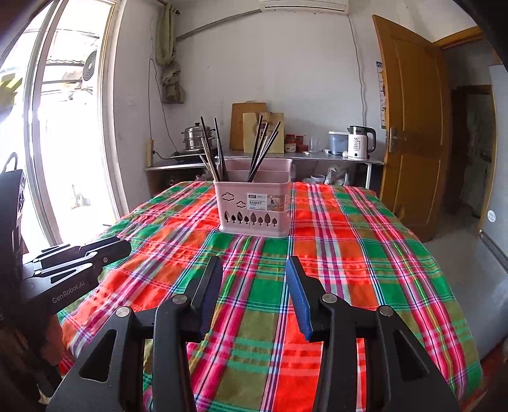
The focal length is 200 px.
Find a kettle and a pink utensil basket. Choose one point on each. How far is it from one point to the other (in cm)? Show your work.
Kettle: at (358, 149), depth ≈ 112.1 cm
Pink utensil basket: at (256, 208), depth ≈ 36.9 cm
Offset in the image plane ≈ 81.8 cm
Depth offset = 112.1 − 36.9 = 75.2 cm
Total distance = √(offset in the image plane² + depth offset²) = √(81.8² + 75.2²) = 111.1 cm
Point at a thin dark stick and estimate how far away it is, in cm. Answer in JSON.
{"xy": [253, 163], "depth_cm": 34.0}
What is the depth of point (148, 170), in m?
1.420
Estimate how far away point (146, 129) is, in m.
1.348
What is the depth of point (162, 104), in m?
1.472
